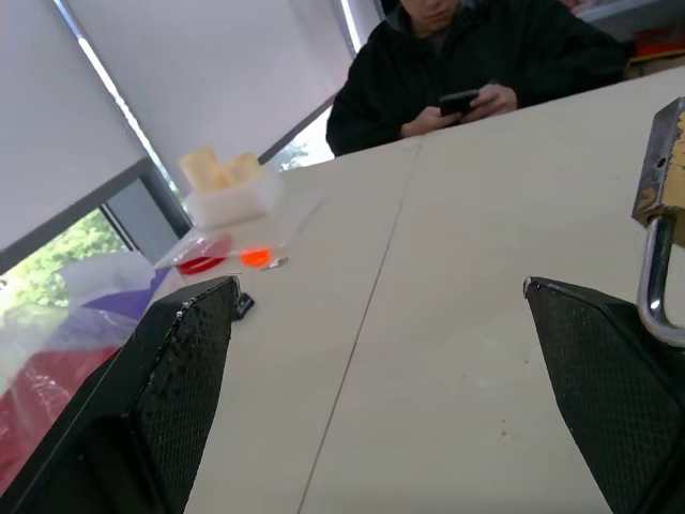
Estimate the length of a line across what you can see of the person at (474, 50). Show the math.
Actual size ≈ 53.1 cm
Edge pixels: (344, 85), (585, 22)
Size in the image = √((585 - 344)² + (85 - 22)²) = 249 px
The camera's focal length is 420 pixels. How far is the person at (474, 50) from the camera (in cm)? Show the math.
Depth = focal length × actual size / size in the image = 420 × 53.1 / 249 = 89.6 cm
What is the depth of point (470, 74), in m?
0.90
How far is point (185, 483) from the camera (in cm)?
6.9
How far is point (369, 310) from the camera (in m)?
0.35
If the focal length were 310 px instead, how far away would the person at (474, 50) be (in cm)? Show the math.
Depth = focal length × actual size / size in the image = 310 × 53.1 / 249 = 66.1 cm
